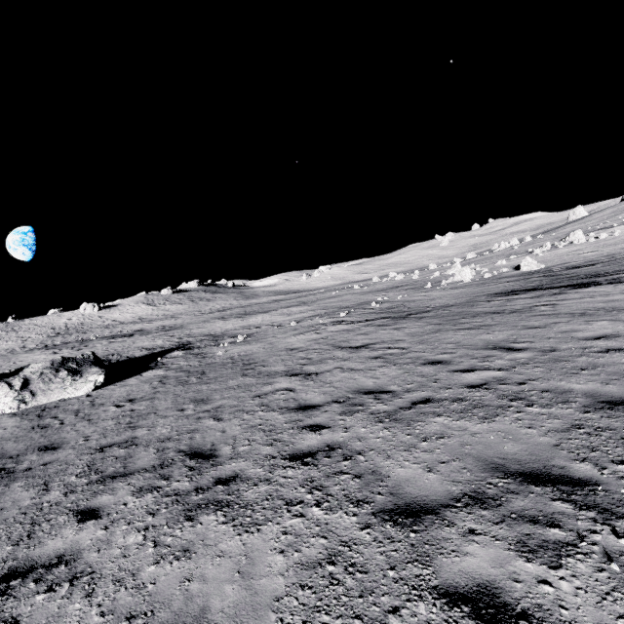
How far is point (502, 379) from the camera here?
6.88 m

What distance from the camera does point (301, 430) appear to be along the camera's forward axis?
6.51 metres

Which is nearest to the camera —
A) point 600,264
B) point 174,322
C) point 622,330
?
point 622,330

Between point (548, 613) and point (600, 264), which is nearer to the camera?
point (548, 613)

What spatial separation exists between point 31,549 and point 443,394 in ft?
24.7

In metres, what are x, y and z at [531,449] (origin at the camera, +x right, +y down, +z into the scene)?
(3.11, 1.95, 4.41)

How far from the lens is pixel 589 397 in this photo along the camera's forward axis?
5.45 metres

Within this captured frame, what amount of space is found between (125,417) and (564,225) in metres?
76.3

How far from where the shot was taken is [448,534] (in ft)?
11.0

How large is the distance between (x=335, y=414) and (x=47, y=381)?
52.9 feet

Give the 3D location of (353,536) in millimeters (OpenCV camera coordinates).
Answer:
(478, 2591, 3598)

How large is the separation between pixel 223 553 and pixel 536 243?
185ft

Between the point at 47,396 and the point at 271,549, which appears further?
the point at 47,396

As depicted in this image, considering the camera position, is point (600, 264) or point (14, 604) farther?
point (600, 264)

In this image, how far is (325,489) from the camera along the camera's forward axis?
4.50 meters

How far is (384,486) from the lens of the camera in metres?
4.32

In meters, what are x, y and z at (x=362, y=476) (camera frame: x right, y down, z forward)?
(0.74, 2.43, 4.62)

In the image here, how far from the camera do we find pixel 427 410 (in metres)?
6.18

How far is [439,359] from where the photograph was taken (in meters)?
9.14

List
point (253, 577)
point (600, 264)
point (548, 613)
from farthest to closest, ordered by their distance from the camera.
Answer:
1. point (600, 264)
2. point (253, 577)
3. point (548, 613)

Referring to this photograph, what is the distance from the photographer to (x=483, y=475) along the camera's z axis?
4.12m

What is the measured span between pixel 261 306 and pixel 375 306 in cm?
2814

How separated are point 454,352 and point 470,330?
9.35 ft
